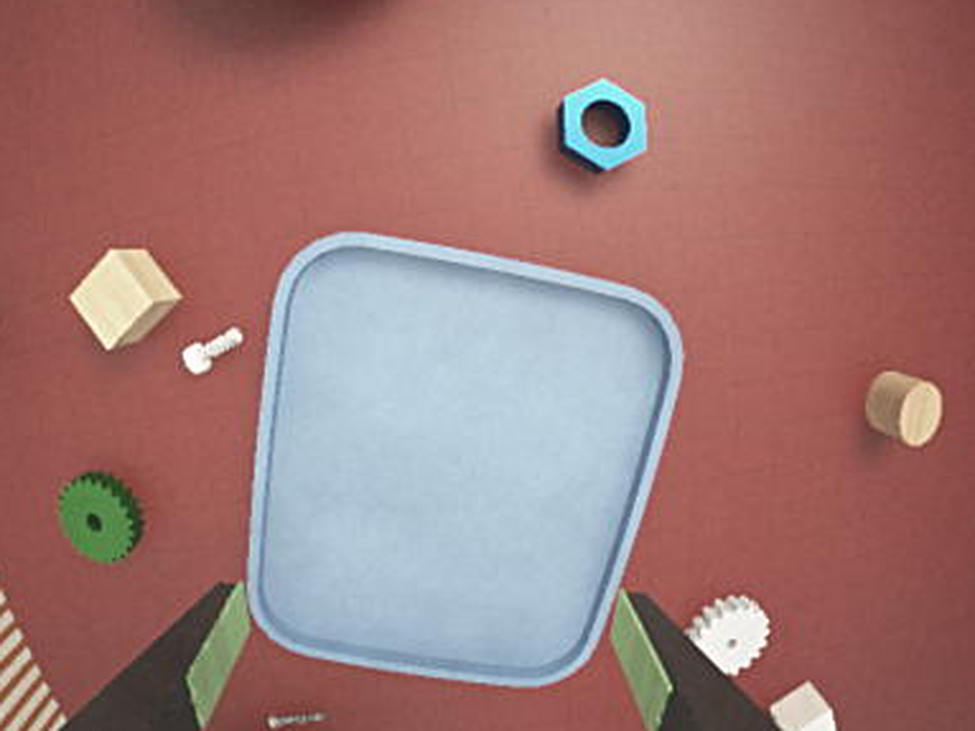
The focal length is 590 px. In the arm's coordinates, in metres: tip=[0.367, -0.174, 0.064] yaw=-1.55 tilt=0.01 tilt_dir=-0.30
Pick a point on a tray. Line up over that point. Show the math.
Tray: at (451, 459)
Going straight down, the gripper lands at: (432, 484)
Offset right in the picture ≈ 0.007 m
Offset up in the picture ≈ 0.012 m
Picture right, in the arm's axes = (cos(yaw), sin(yaw)) = (cos(-1.55), sin(-1.55)) = (0.021, -1.000)
Picture up, in the arm's axes = (-sin(yaw), cos(yaw)) = (1.000, 0.021)
Move = offset right × picture right + offset up × picture up = 0.007 × (0.021, -1.000) + 0.012 × (1.000, 0.021) = (0.012, -0.007) m
Target = tip + move = (0.367, -0.174) + (0.012, -0.007) = (0.379, -0.181) m
Distance to move = √(0.012² + (-0.007)²) = 0.014 m
Lined up to begin with (within 0.02 m)? 0.014 < 0.02, so yes
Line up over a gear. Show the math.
Gear: at (110, 508)
Going straight down, the gripper lands at: (432, 484)
Offset right in the picture ≈ -0.151 m
Offset up in the picture ≈ -0.016 m
Picture right, in the arm's axes = (cos(yaw), sin(yaw)) = (cos(-1.55), sin(-1.55)) = (0.021, -1.000)
Picture up, in the arm's axes = (-sin(yaw), cos(yaw)) = (1.000, 0.021)
Move = offset right × picture right + offset up × picture up = -0.151 × (0.021, -1.000) + (-0.016) × (1.000, 0.021) = (-0.019, 0.151) m
Target = tip + move = (0.367, -0.174) + (-0.019, 0.151) = (0.348, -0.023) m
Distance to move = √((-0.019)² + 0.151²) = 0.152 m
Lined up to begin with (within 0.02 m)? 0.152 ≥ 0.02, so no
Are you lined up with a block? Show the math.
Block: at (126, 296)
Going straight down, the gripper lands at: (432, 484)
Offset right in the picture ≈ -0.122 m
Offset up in the picture ≈ 0.083 m
Picture right, in the arm's axes = (cos(yaw), sin(yaw)) = (cos(-1.55), sin(-1.55)) = (0.021, -1.000)
Picture up, in the arm's axes = (-sin(yaw), cos(yaw)) = (1.000, 0.021)
Move = offset right × picture right + offset up × picture up = -0.122 × (0.021, -1.000) + 0.083 × (1.000, 0.021) = (0.080, 0.124) m
Target = tip + move = (0.367, -0.174) + (0.080, 0.124) = (0.447, -0.050) m
Distance to move = √(0.080² + 0.124²) = 0.148 m
Lined up (within 0.02 m)? 0.148 ≥ 0.02, so no
